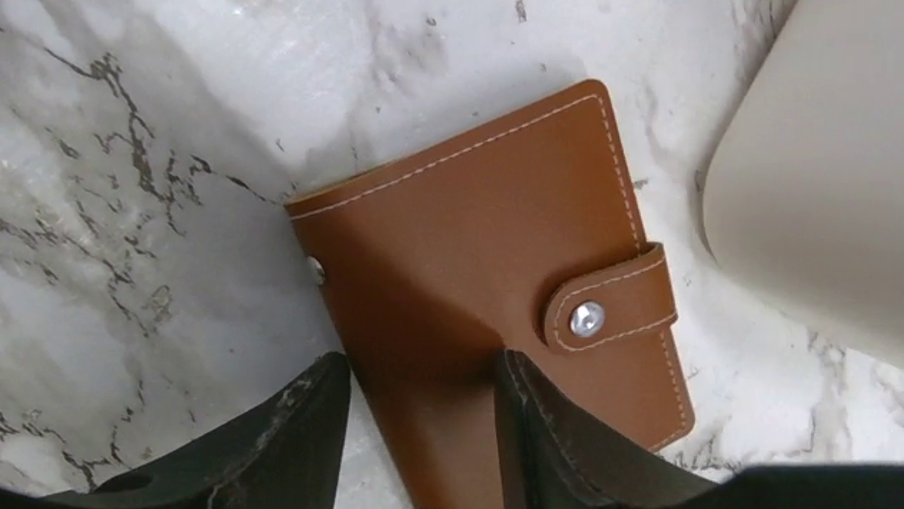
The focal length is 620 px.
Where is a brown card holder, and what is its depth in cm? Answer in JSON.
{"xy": [482, 235], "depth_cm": 14.0}
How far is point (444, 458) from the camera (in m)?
0.15
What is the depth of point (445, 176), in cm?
13.4
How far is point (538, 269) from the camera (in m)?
0.15
